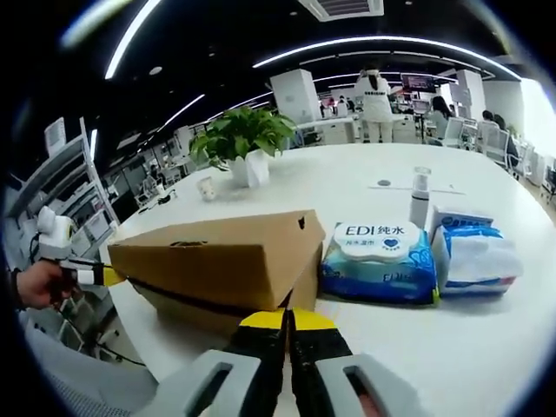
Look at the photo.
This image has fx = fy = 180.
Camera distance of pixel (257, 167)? 0.64 meters
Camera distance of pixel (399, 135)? 2.29 meters
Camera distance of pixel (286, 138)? 0.62 meters
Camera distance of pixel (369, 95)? 1.84 meters
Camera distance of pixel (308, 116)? 4.54 meters
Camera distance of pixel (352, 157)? 0.71 meters
